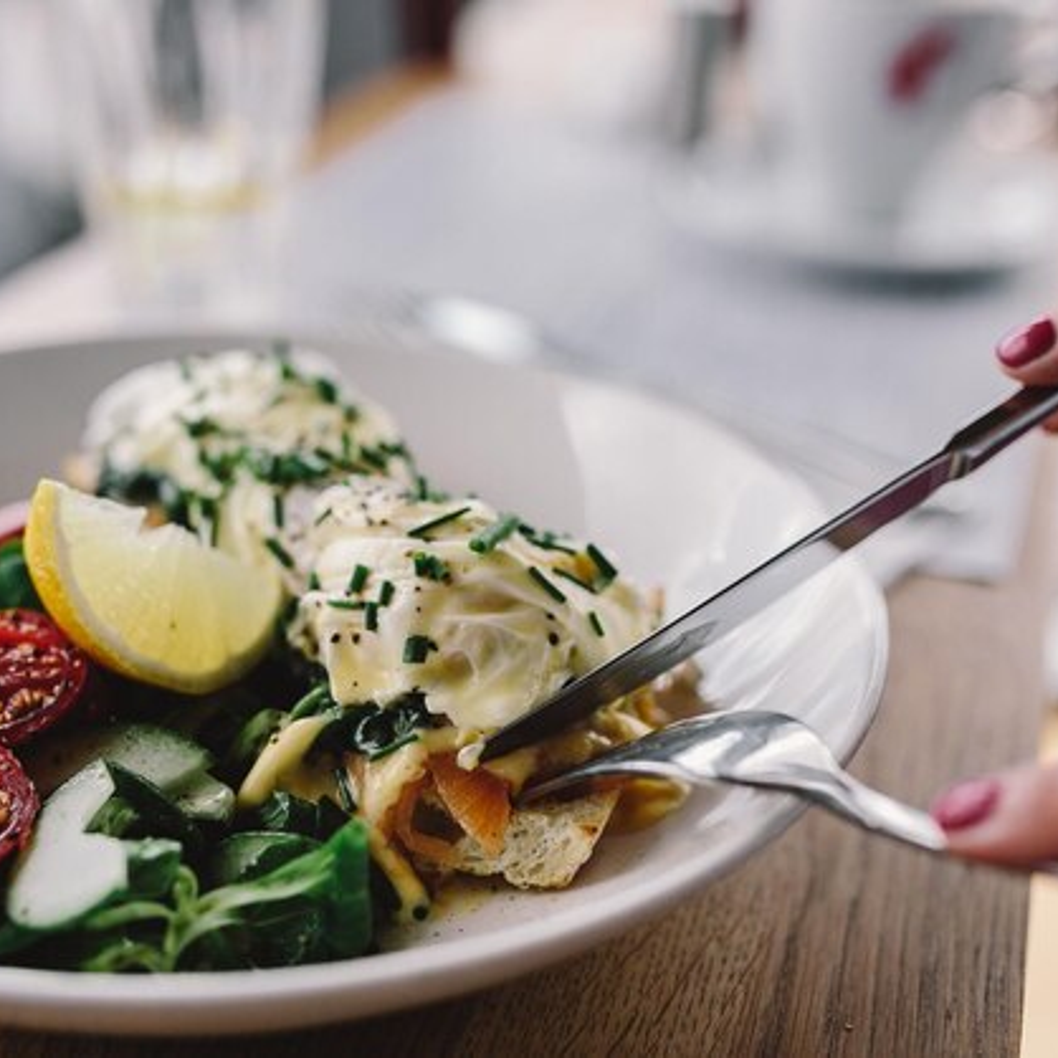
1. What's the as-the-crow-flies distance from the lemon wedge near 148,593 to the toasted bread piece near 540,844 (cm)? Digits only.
9.3
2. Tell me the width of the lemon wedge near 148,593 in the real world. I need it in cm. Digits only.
3.0
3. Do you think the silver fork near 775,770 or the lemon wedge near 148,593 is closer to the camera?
silver fork
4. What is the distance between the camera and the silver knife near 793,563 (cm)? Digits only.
46.6
